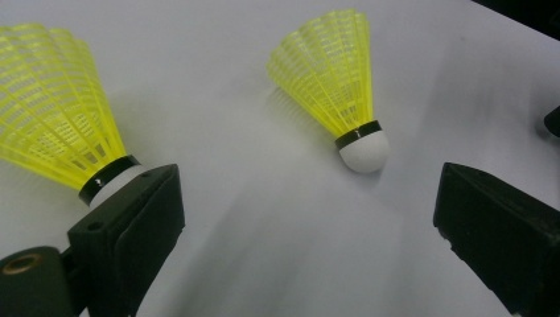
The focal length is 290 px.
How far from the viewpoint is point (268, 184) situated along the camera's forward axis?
0.155 metres

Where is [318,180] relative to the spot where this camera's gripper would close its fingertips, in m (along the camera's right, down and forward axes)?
(0.012, 0.005, 0.049)

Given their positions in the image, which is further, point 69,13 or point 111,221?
point 69,13

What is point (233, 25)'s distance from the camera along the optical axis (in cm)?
22.2

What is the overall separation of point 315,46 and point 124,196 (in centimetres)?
11.5

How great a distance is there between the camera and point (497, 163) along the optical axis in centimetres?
19.4

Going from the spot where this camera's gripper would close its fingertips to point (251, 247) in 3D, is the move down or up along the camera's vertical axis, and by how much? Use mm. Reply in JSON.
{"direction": "down", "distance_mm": 35}

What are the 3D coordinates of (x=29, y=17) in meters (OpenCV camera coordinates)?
(-0.166, -0.093, 0.189)

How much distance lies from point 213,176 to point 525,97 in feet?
0.865

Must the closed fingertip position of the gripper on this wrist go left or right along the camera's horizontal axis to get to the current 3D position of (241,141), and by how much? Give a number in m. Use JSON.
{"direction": "left", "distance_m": 0.032}

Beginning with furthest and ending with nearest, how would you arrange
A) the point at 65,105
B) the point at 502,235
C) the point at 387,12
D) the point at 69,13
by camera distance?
the point at 387,12 → the point at 69,13 → the point at 65,105 → the point at 502,235

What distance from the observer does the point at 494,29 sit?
0.949ft

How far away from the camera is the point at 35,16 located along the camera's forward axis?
190 millimetres

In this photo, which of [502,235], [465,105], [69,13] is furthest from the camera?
[465,105]

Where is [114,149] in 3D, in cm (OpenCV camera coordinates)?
(-7.0, -0.4, 12.0)

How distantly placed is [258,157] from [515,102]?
222 millimetres

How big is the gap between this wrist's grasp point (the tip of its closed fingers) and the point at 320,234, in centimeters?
4.6

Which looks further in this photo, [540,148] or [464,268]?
[540,148]

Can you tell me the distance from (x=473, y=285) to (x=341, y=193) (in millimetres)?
81

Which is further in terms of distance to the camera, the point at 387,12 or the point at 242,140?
the point at 387,12

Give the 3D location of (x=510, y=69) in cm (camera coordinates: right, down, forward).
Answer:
(20.8, -8.1, 25.7)

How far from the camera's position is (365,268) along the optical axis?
0.140 m

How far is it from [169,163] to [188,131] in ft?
0.074

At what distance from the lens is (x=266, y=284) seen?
0.128 m

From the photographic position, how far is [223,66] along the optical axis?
7.74 inches

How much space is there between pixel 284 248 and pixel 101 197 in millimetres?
82

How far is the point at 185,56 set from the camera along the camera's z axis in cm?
19.6
